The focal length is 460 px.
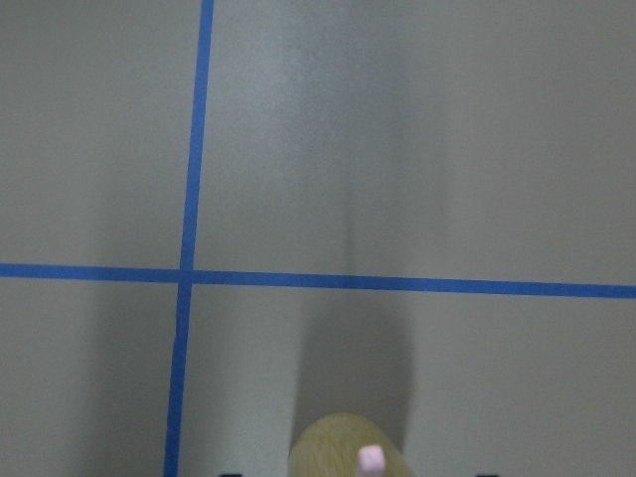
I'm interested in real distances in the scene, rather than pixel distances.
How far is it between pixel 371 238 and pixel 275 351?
0.11 metres

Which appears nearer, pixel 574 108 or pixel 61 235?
pixel 61 235

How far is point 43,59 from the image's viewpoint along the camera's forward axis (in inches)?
14.31

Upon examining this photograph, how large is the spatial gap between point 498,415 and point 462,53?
289 mm

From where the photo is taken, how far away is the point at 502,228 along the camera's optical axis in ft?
1.19

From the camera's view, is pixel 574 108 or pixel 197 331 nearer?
pixel 197 331

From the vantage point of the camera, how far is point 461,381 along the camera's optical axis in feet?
1.14

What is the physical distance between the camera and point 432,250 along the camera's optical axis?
35.8 centimetres

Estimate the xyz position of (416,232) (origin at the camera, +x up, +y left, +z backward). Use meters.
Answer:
(0.004, -0.076, -0.360)

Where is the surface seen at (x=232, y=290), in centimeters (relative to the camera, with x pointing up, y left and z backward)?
(-4.1, 6.6, -34.8)

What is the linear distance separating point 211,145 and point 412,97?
0.17 m

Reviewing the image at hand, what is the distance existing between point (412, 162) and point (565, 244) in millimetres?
137

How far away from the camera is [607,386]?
35.2 centimetres

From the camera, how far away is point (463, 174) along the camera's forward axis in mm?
367

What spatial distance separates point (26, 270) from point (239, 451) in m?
0.21

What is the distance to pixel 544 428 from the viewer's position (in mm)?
346

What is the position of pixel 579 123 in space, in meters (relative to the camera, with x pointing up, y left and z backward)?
(0.093, -0.214, -0.376)

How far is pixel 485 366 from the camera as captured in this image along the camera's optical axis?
350mm

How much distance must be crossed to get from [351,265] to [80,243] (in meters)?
0.21

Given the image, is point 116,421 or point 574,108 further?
point 574,108

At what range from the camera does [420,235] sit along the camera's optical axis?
1.179ft
